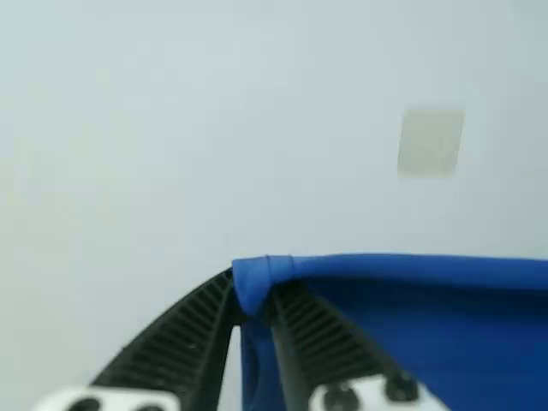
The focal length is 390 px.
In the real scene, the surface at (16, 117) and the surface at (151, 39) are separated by 126 mm, point to point.
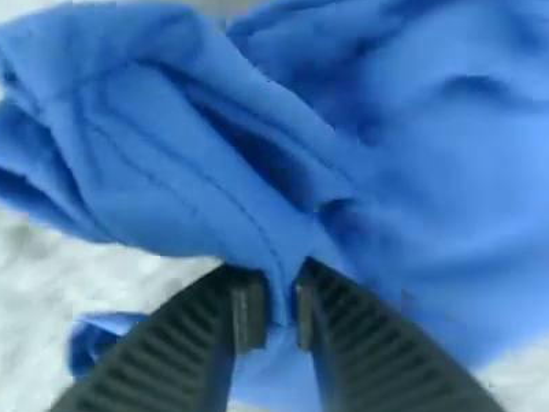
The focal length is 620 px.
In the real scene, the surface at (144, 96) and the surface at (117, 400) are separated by 53 mm, point to point.
